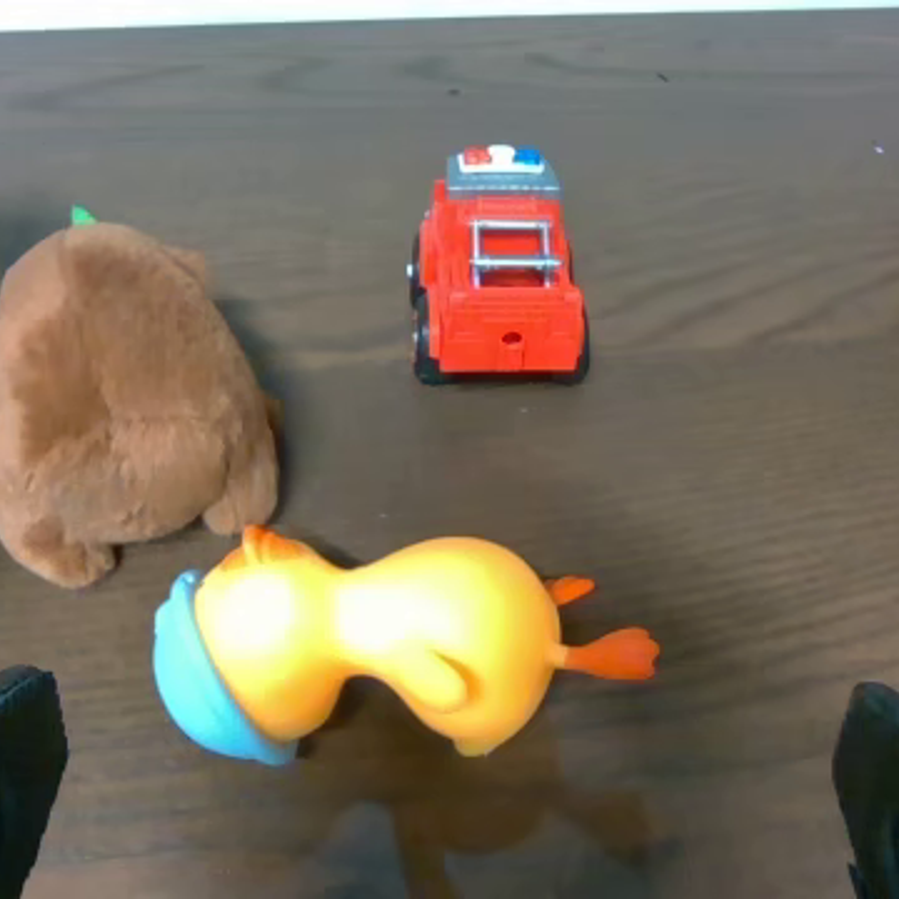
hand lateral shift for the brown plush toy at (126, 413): Left: 8.4 cm.
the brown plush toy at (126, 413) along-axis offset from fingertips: 12.9 cm.
